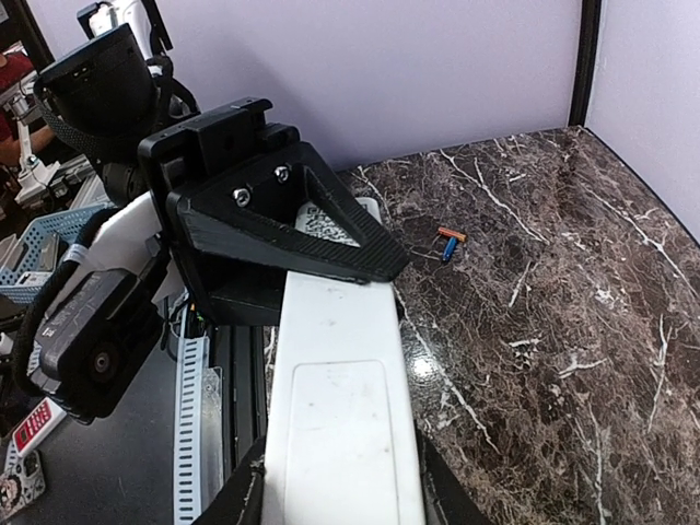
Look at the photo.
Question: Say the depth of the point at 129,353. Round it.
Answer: 12 centimeters or so.

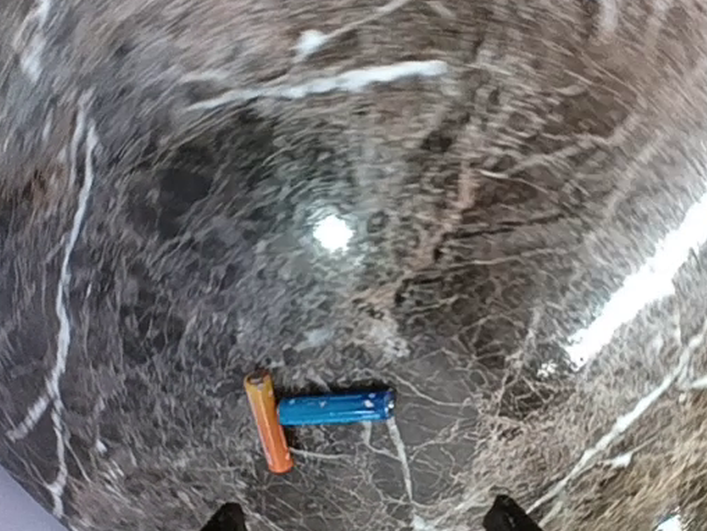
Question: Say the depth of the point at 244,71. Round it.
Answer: 14 centimeters or so.

